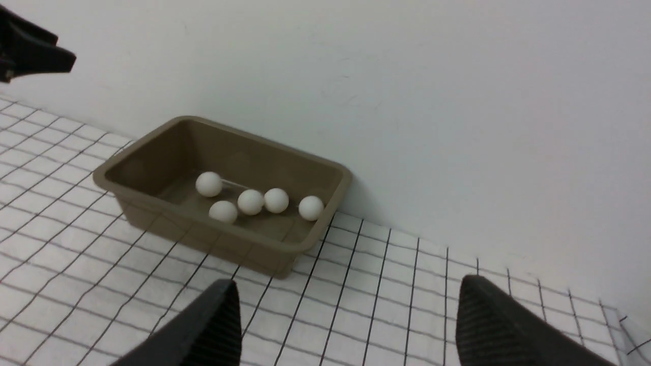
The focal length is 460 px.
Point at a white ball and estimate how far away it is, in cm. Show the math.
Pixel: (311, 206)
Edges: (304, 218), (317, 197)
Size in pixels = √((317 - 304)² + (218 - 197)²) = 25 px
Real size ≈ 3.5 cm
Depth = focal length × real size / size in pixels = 460 × 3.5 / 25 = 64.4 cm
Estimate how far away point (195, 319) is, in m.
0.09
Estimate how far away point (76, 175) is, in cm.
71.9
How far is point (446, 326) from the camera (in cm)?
54.9
